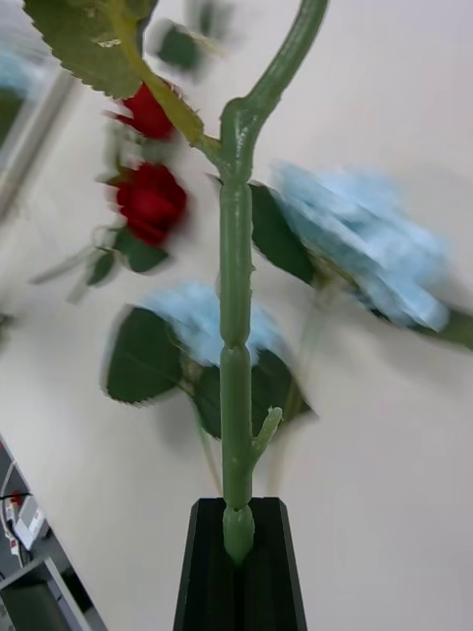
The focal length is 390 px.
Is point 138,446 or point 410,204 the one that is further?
point 138,446

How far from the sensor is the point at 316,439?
32.8cm

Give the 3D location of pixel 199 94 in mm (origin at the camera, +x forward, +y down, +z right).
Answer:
(479, -278, -40)

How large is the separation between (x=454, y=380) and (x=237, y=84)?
391 mm

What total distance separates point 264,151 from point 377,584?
403 millimetres

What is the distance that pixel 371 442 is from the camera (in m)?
0.305

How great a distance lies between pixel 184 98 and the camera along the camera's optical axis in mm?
490

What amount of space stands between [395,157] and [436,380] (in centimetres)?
19.3

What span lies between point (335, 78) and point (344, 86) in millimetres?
15

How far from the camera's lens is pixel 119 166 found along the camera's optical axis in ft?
1.750

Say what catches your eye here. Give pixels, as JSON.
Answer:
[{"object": "green stem", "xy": [235, 325]}]

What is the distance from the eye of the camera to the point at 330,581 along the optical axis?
0.991 ft

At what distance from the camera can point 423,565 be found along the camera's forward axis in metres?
0.273

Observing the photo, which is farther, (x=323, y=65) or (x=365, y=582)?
(x=323, y=65)

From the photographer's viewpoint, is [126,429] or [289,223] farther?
[126,429]

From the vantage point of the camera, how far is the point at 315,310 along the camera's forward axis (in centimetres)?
34.9

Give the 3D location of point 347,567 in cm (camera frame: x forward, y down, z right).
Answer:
(29.8, 19.5, 9.0)

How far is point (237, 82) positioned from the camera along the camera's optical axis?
0.449m
